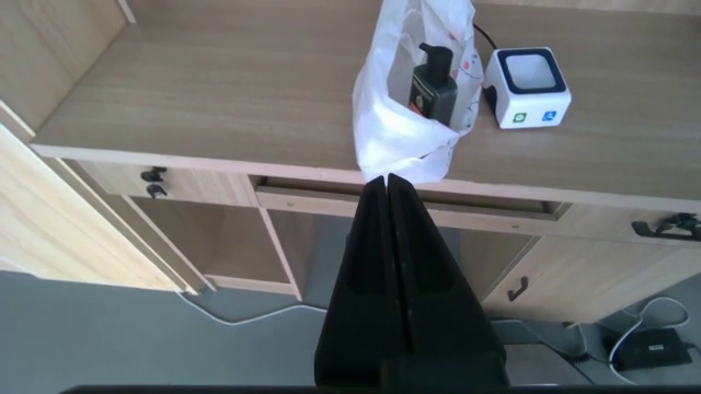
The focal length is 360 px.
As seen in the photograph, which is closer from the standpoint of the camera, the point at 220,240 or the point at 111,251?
the point at 111,251

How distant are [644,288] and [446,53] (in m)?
0.72

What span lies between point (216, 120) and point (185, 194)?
0.15 meters

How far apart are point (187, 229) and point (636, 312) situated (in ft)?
4.39

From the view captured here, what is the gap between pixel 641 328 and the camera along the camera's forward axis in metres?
1.06

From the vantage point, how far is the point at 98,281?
1.03 m

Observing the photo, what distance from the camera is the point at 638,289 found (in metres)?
0.77

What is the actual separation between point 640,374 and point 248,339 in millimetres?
1129

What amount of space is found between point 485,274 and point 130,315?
1054 millimetres

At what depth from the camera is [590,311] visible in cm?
91.0

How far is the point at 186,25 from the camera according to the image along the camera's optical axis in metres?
0.70

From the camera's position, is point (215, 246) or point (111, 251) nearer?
point (111, 251)

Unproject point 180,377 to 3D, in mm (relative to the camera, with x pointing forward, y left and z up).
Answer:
(1015, 481, -496)

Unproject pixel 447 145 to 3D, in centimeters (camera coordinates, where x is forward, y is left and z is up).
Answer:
(48.5, -13.2, 7.8)

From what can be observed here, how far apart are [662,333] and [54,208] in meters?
1.56

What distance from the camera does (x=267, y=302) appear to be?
1.13m

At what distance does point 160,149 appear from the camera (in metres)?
0.52

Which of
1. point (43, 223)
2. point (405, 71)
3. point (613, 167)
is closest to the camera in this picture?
point (613, 167)

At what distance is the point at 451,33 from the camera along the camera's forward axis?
1.959ft

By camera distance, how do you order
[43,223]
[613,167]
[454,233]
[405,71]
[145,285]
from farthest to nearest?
[454,233]
[145,285]
[43,223]
[405,71]
[613,167]

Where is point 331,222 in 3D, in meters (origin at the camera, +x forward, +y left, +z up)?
(1.284, 0.065, -0.072)

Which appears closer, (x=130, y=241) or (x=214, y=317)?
(x=130, y=241)

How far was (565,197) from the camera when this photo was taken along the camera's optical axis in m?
0.50
